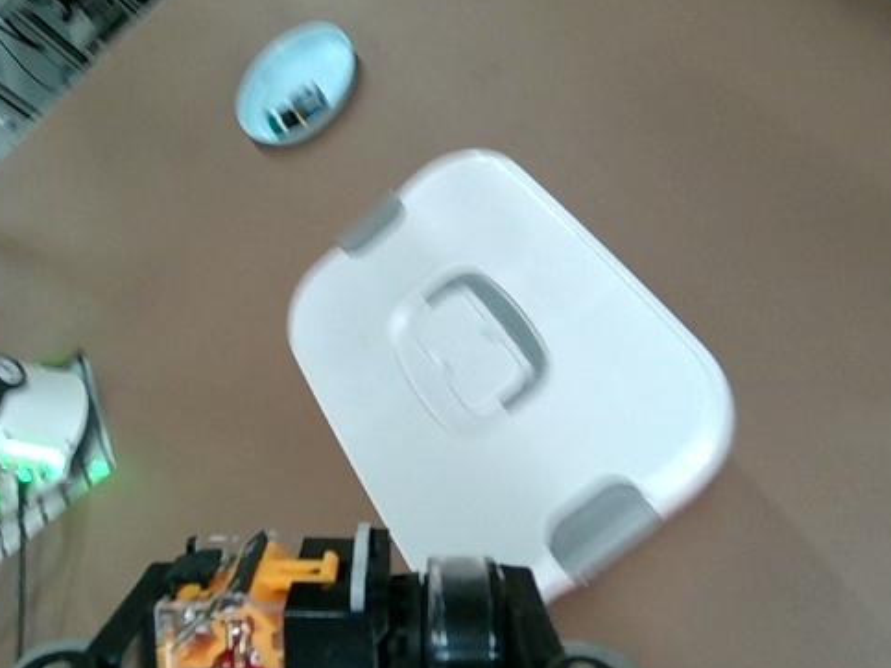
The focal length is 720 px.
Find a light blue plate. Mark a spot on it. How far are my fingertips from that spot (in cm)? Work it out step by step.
Where the fingertips would meet: at (344, 599), depth ≈ 16.4 cm
Light blue plate: at (296, 87), depth ≈ 94.6 cm
Ahead = object depth - fingertip depth = 94.6 - 16.4 = 78.2 cm
Right of the fingertips ≈ -11.6 cm
Down from the fingertips ≈ -39.4 cm
Total distance = √(ahead² + right² + down²) = √(78.2² + (-11.6)² + (-39.4)²) = 88.3 cm
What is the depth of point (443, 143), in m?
0.806
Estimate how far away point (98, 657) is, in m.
0.119
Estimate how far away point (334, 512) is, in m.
0.697
